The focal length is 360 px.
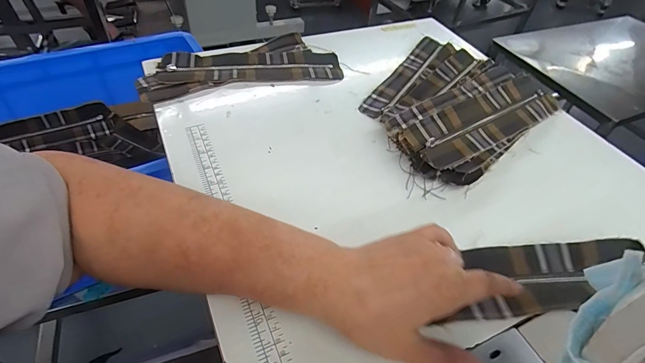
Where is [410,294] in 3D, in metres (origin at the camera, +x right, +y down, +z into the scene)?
(0.062, 0.079, 0.251)

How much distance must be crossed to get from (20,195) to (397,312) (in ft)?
0.821

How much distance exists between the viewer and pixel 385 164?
0.421 metres

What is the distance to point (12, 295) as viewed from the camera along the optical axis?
0.209 m

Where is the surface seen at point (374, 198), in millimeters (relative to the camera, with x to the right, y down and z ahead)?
(56, 18, 388)

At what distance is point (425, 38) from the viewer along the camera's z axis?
0.615 meters

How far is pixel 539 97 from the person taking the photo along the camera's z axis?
50.8 centimetres

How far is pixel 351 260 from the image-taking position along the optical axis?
0.878ft

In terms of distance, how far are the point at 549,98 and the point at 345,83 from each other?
0.959 feet

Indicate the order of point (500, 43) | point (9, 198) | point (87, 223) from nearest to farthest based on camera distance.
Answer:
point (9, 198)
point (87, 223)
point (500, 43)

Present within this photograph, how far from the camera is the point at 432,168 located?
39.6cm

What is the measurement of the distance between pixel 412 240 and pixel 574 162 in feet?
1.032

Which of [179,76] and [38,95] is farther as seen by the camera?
[38,95]

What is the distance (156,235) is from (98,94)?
1.895 feet

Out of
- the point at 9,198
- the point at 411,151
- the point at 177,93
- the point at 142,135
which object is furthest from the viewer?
the point at 142,135

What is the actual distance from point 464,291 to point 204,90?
1.299 feet

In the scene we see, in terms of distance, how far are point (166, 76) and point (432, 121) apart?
0.355 metres

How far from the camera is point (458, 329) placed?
29.3cm

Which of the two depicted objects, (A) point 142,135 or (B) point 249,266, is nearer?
(B) point 249,266

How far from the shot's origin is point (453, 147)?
405 millimetres

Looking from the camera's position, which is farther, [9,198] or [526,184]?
[526,184]

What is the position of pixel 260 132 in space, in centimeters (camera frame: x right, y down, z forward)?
(-7.7, -6.1, 44.7)

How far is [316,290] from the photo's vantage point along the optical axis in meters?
0.250
